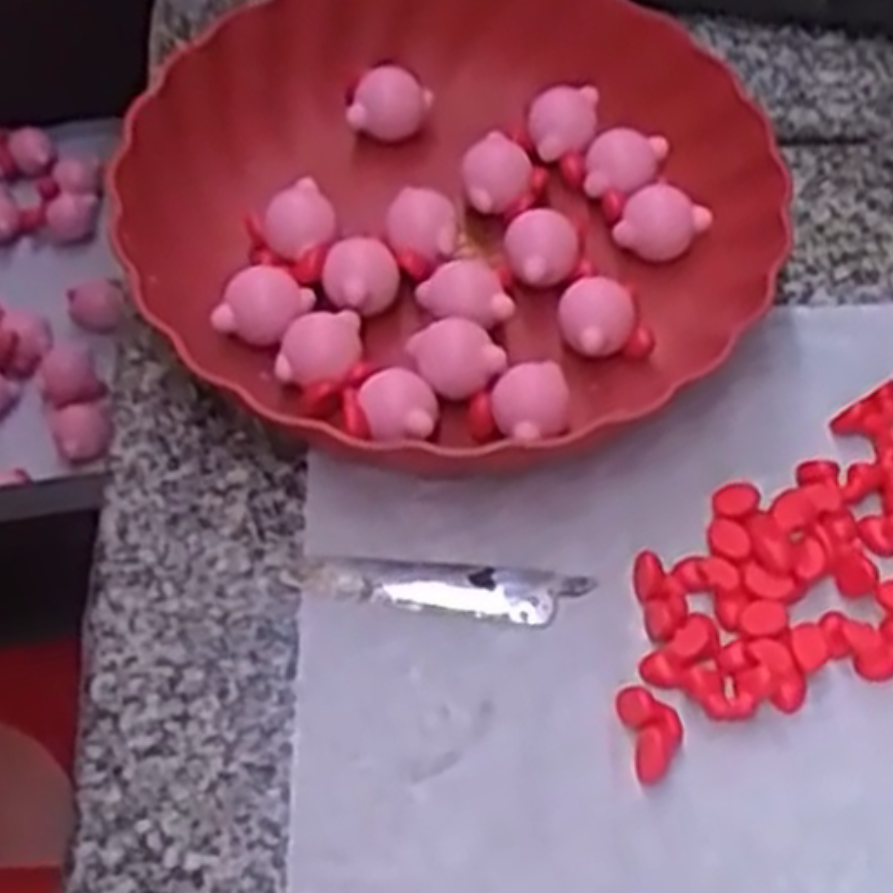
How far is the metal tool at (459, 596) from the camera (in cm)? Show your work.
Opposite edges: (298, 562), (582, 596)
Actual size across the view: about 9.8 cm
Size in pixels = sqrt((582 - 298)^2 + (596 - 562)^2) = 286 px
Focal length: about 1390 px
Distance from the camera = focal length * actual size / size in pixels = 1390 * 9.8 / 286 = 47.6 cm
